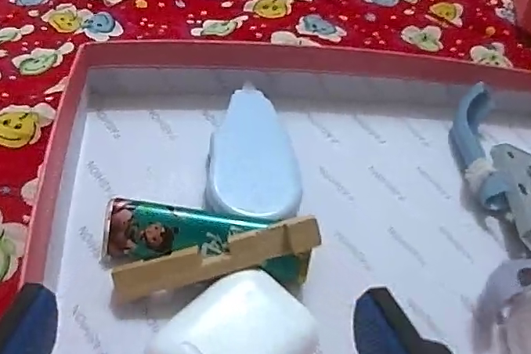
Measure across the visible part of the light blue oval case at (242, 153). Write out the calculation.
Real size ≈ 3.9 cm
Endpoints: (209, 151), (296, 157)
Size in the image = √((296 - 209)² + (157 - 151)²) = 87 px
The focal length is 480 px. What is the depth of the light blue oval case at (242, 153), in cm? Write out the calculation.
Depth = focal length · real size / size in the image = 480 · 3.9 / 87 = 21.5 cm
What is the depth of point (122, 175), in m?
0.215
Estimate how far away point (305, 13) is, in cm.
34.1
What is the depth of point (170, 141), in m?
0.230
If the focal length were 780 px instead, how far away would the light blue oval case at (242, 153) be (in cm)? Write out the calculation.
Depth = focal length · real size / size in the image = 780 · 3.9 / 87 = 35.0 cm
